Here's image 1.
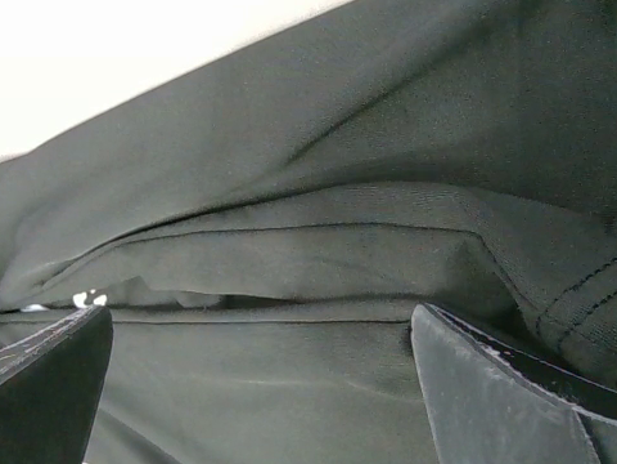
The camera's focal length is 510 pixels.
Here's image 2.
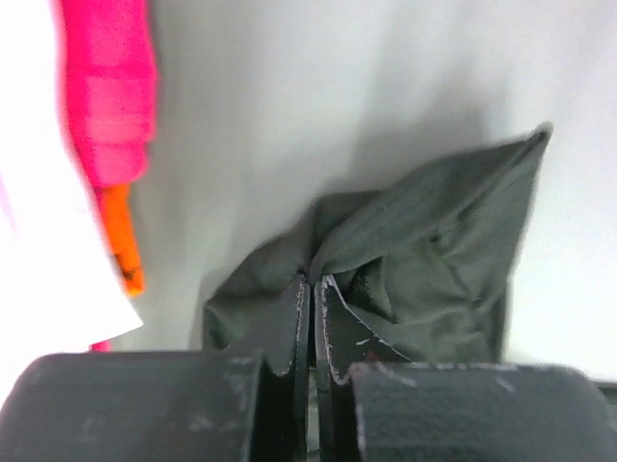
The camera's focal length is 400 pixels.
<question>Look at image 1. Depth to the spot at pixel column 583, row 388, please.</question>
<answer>Roughly 89 millimetres.</answer>
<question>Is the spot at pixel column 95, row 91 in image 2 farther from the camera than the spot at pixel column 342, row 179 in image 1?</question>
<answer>Nope.</answer>
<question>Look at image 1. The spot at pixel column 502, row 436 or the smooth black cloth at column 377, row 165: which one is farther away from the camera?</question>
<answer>The smooth black cloth at column 377, row 165.</answer>
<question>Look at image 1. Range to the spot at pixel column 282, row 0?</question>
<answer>Roughly 160 millimetres.</answer>
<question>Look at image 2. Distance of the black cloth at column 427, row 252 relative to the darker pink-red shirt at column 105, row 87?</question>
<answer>Roughly 139 millimetres.</answer>
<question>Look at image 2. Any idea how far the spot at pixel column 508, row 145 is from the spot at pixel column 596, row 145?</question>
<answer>Roughly 49 millimetres.</answer>
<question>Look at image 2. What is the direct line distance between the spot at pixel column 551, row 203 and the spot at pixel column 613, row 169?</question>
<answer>Roughly 30 millimetres.</answer>
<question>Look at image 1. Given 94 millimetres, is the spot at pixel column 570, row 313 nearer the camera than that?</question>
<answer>Nope.</answer>
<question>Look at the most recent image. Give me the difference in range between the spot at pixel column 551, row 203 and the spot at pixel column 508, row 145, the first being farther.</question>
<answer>Roughly 24 millimetres.</answer>
